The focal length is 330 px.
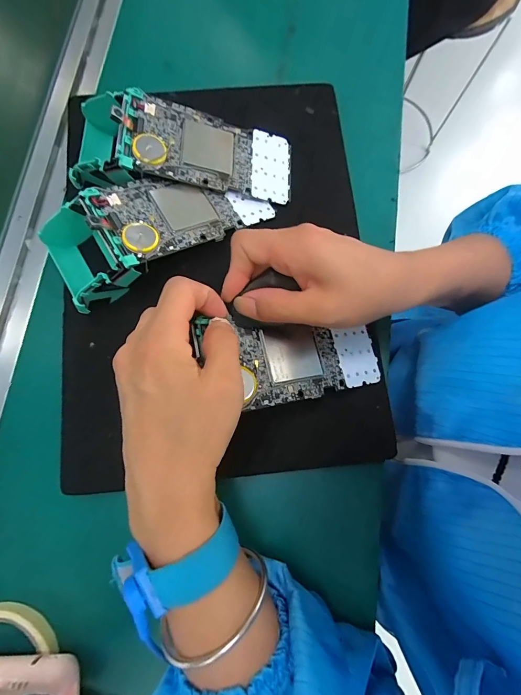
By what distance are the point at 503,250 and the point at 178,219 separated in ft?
0.786

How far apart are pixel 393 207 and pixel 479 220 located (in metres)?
0.070

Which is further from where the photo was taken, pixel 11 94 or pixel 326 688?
pixel 11 94

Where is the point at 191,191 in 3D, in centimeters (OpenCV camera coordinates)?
(-5.4, -12.3, 26.0)

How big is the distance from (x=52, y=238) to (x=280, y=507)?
272 millimetres

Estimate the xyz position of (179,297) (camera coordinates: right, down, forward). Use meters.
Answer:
(-0.046, -0.028, 0.187)

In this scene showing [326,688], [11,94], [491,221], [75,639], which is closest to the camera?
[326,688]

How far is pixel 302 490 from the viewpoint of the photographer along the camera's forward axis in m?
0.259

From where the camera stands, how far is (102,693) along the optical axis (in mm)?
220

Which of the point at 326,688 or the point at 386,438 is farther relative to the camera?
the point at 386,438

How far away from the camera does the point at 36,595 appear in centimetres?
23.0

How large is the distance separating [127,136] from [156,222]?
0.068 meters

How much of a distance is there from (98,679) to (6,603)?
8.1 cm

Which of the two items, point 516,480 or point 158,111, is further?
point 158,111

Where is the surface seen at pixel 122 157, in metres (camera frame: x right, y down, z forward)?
(-0.100, -0.138, 0.239)

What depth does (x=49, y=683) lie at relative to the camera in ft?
0.631

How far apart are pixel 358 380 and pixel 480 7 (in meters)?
1.001

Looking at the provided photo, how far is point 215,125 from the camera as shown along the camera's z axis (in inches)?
10.75

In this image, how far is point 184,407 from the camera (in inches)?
6.30

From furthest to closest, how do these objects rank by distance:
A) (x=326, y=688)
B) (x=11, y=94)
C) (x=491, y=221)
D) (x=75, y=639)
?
1. (x=11, y=94)
2. (x=491, y=221)
3. (x=75, y=639)
4. (x=326, y=688)

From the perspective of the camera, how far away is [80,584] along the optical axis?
23.3 centimetres

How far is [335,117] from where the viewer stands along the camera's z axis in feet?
1.014

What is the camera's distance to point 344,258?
190 mm
